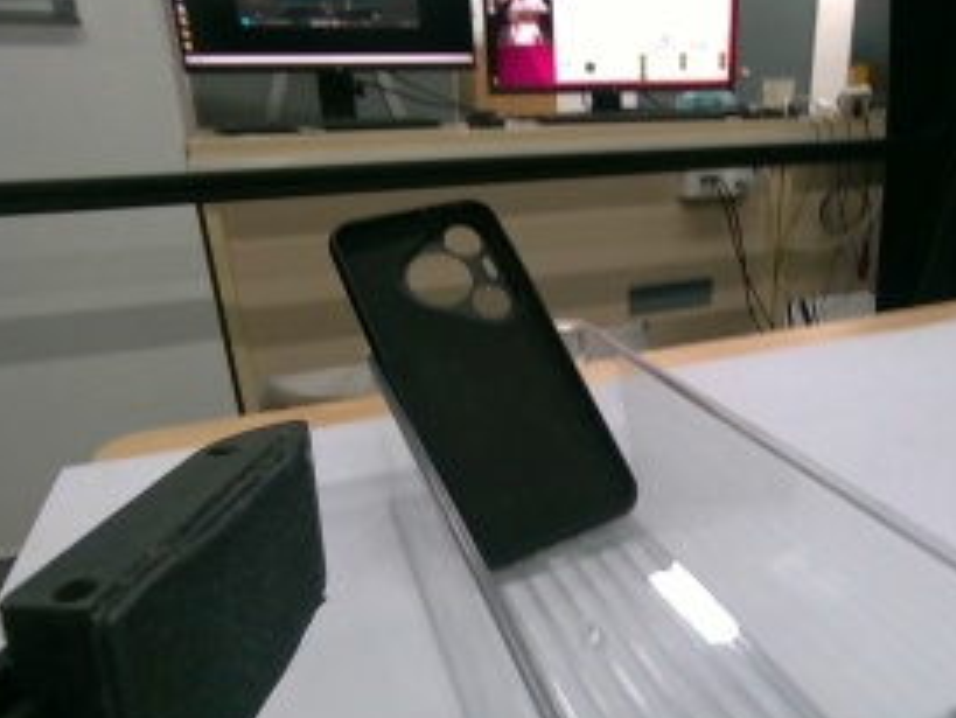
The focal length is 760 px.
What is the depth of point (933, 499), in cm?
33.8
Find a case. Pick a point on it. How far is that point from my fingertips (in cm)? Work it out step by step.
Where the fingertips would meet: pixel (663, 446), depth ≈ 11.2 cm
Case: pixel (488, 387), depth ≈ 31.9 cm
Ahead = object depth - fingertip depth = 31.9 - 11.2 = 20.7 cm
Right of the fingertips ≈ -5.4 cm
Down from the fingertips ≈ -1.2 cm
Straight-line distance = √(ahead² + right² + down²) = √(20.7² + (-5.4)² + (-1.2)²) = 21.4 cm
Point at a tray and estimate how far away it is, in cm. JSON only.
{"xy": [779, 649], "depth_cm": 23.5}
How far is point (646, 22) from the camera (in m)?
1.787
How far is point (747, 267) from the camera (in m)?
1.767
